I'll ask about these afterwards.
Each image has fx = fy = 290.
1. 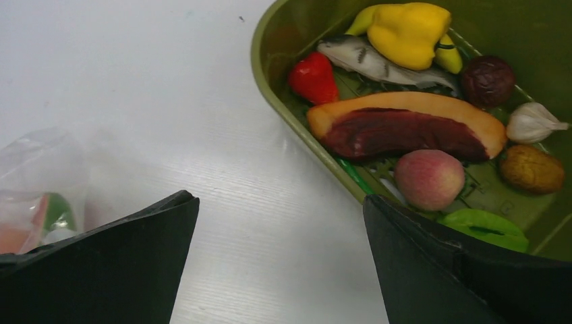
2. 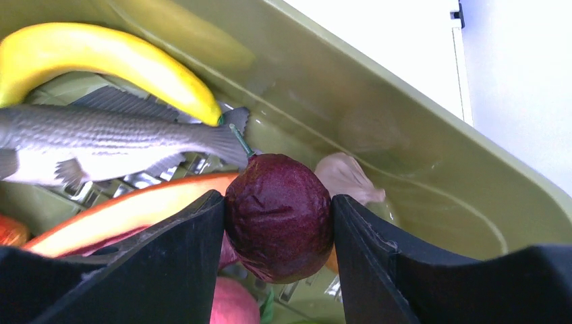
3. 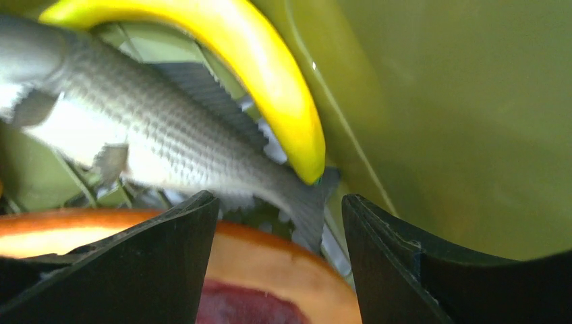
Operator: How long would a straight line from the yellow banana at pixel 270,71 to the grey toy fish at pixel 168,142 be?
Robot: 6.0 centimetres
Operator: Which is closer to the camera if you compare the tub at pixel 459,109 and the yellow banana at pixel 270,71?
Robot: the tub
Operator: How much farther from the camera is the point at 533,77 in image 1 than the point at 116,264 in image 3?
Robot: 27.7 centimetres
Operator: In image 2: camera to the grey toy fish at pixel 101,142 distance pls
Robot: 19.6 centimetres
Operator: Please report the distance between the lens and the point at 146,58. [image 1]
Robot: 45.6 centimetres
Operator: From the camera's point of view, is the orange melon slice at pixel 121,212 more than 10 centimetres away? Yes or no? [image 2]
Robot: yes
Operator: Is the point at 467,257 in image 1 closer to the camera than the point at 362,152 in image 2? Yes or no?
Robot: yes
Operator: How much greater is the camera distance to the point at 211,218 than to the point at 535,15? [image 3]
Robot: 7.2 centimetres
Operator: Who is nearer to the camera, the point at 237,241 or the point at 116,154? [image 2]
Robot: the point at 237,241
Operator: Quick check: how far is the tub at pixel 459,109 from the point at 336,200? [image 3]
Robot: 11.7 centimetres
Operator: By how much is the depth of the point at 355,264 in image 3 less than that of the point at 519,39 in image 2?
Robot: 16.2 centimetres
